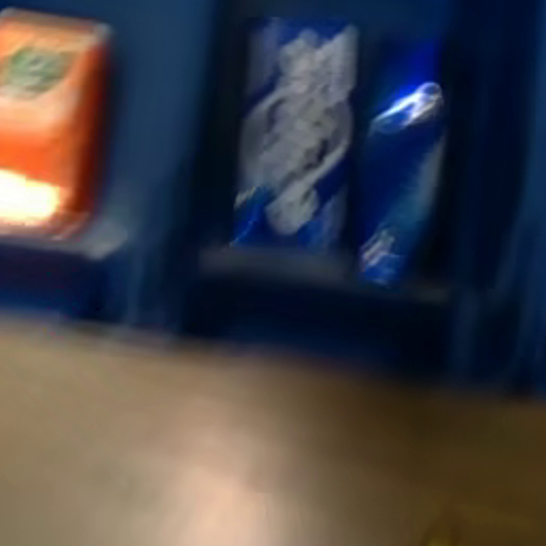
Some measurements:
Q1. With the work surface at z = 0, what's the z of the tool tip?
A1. 16 cm.

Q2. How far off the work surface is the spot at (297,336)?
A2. 3 cm.

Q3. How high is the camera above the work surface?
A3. 26 cm.

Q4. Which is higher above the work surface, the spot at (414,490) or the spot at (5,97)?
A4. The spot at (5,97).

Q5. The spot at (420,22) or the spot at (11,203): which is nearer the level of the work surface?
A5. The spot at (420,22).

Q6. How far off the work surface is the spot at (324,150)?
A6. 3 cm.

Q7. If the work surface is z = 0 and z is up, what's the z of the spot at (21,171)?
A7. 4 cm.

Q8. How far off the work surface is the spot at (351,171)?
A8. 2 cm.

